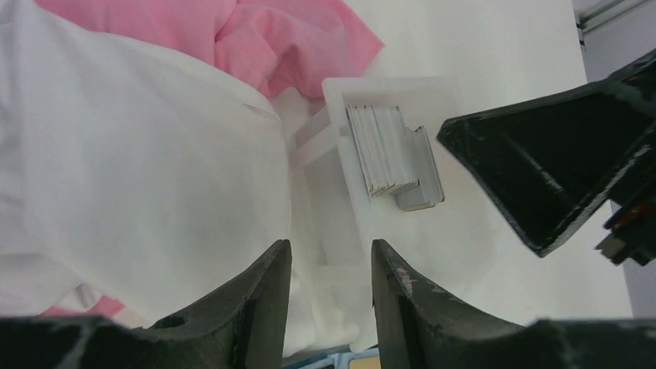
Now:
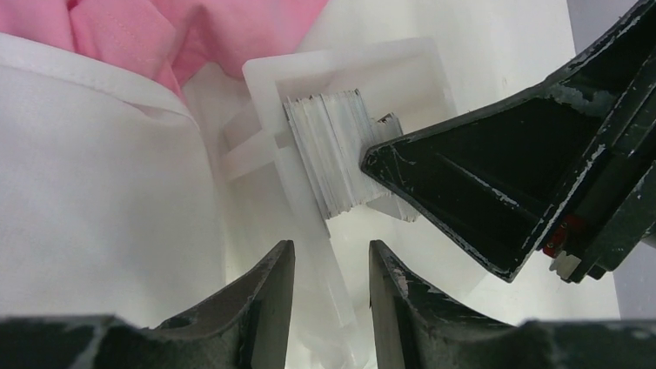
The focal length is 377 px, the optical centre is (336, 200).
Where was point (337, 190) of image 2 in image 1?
[379, 171]
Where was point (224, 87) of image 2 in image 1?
[298, 104]
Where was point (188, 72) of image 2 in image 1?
[276, 91]
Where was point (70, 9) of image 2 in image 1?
[215, 41]
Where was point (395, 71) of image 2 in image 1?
[426, 98]
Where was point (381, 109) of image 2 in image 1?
[414, 122]
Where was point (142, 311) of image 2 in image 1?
[240, 234]
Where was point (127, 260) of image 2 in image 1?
[235, 198]
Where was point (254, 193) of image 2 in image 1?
[314, 180]
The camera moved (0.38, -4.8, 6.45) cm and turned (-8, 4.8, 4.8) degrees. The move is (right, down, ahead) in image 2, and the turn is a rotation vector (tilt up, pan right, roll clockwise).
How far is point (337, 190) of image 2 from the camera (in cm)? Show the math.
Match in image 1: (379, 171)
Lens distortion: small
Corrected for the turn = (379, 171) rotated by (8, -4.8, -4.8) degrees = (343, 115)
Disparity in y = 115 - 190 = -75 px
Pixels from centre = 115 - 200 = -85 px
Depth = (focal length * move down - pixels from centre * move ahead) / disparity = (377 * (-4.8) - (-85) * 6.45) / (-75) = (-1809.6 - (-548.25)) / (-75) = -1261.35 / (-75) = 16.8 cm
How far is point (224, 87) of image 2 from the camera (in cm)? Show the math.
Match in image 1: (298, 104)
Lens distortion: small
Corrected for the turn = (298, 104) rotated by (8, -4.8, -4.8) degrees = (252, 49)
Disparity in y = 49 - 87 = -38 px
Pixels from centre = 49 - 200 = -151 px
Depth = (focal length * move down - pixels from centre * move ahead) / disparity = (377 * (-4.8) - (-151) * 6.45) / (-38) = (-1809.6 - (-973.95)) / (-38) = -835.65 / (-38) = 22.0 cm
